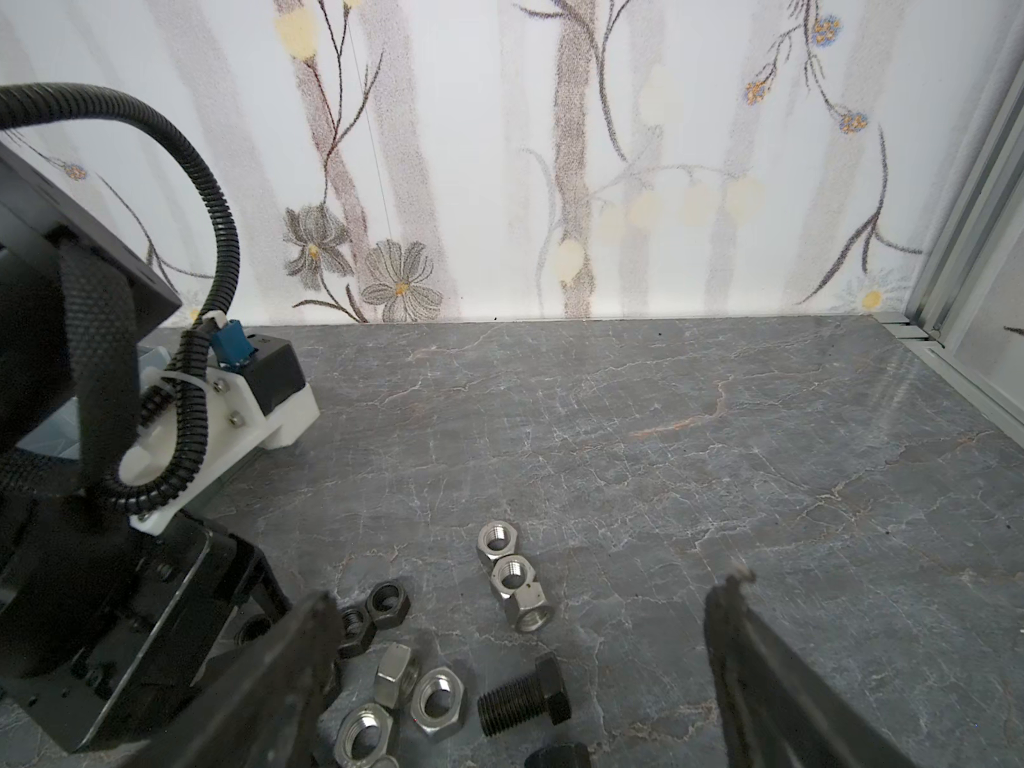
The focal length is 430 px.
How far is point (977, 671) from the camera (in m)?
0.204
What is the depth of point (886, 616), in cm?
22.7
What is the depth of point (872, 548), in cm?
25.7
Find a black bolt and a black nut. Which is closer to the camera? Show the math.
Black bolt: pixel (536, 694), depth ≈ 19.7 cm
Black nut: pixel (386, 601), depth ≈ 25.2 cm
Depths: 19.7 < 25.2
Closer: black bolt
